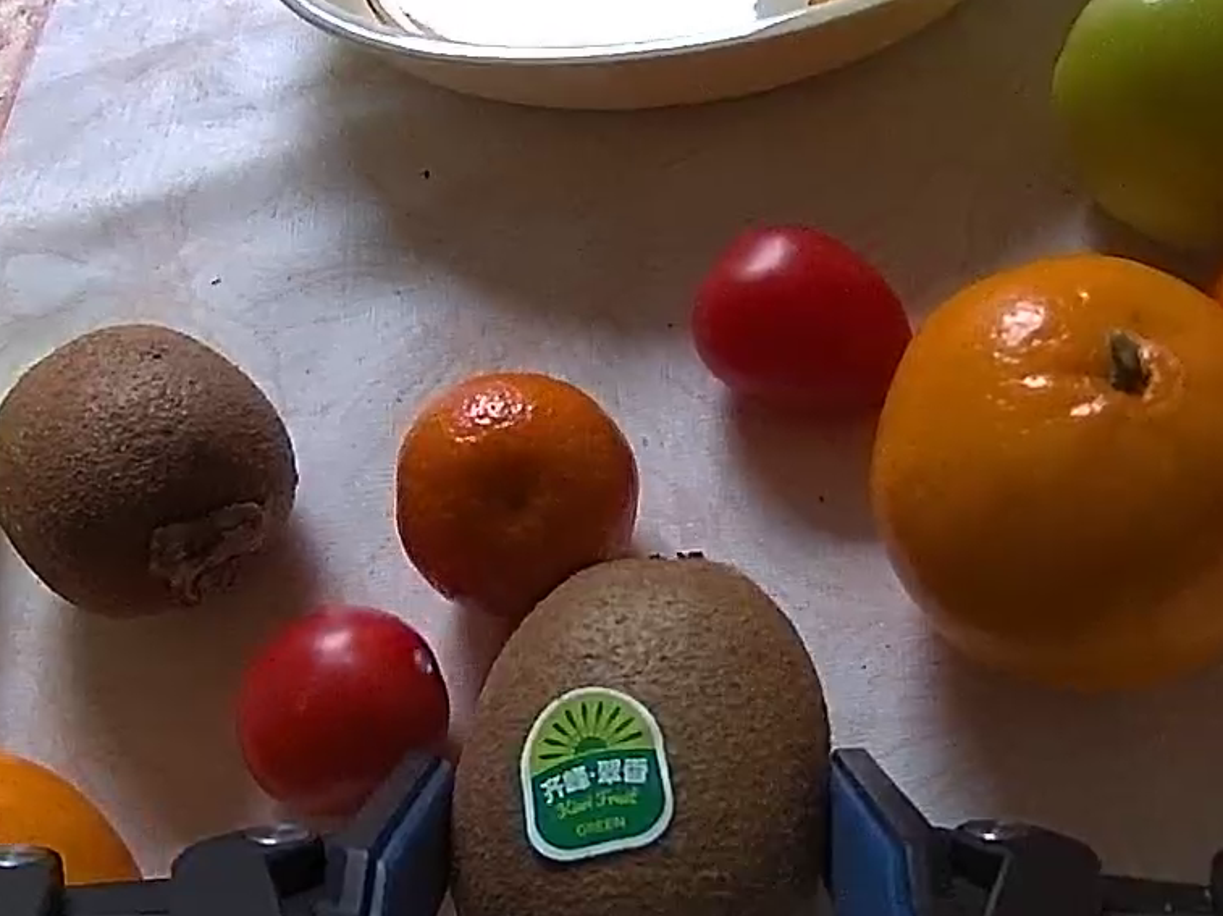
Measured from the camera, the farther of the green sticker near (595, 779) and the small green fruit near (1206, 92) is the small green fruit.
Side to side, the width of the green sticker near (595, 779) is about 1.6 cm.
